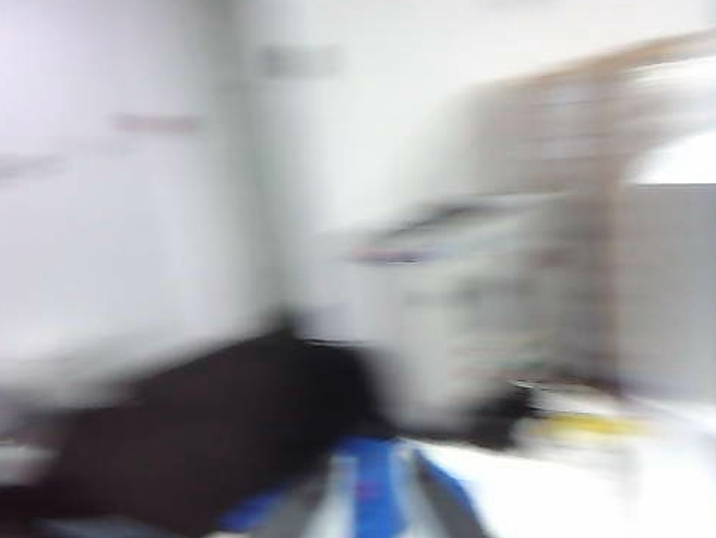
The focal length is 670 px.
<question>Estimate depth: the spot at pixel column 494, row 228.</question>
<answer>2.17 metres.</answer>
<question>depth of the spot at pixel column 69, row 125 relative to the spot at pixel column 603, row 431, how much more</question>
<answer>1.59 metres.</answer>
<question>I'd like the distance from the camera to the spot at pixel column 451, row 365.</question>
<answer>2.23 metres.</answer>
<question>Find the depth of the spot at pixel column 551, row 93.</question>
<answer>2.38 metres.</answer>
<question>What is the distance between the camera and the spot at pixel column 252, row 175?</question>
<answer>2.69 metres.</answer>
<question>So how far away from us is the spot at pixel column 9, row 195 in this picture?</question>
<answer>2.37 metres.</answer>
<question>How far are the spot at pixel column 451, row 365 and the spot at pixel column 603, row 431 from each other?</question>
<answer>1.44 metres.</answer>
